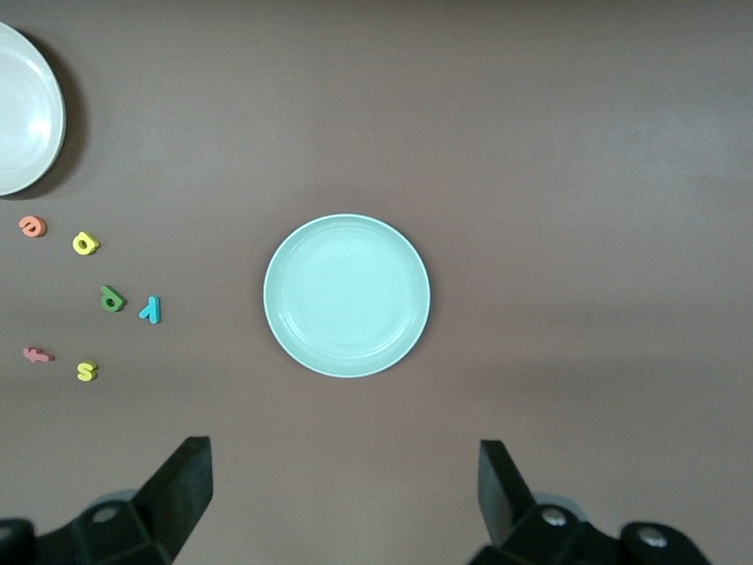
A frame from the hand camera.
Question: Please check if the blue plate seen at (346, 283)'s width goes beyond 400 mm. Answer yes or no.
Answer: No

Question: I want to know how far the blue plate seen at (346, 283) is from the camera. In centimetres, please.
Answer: 56

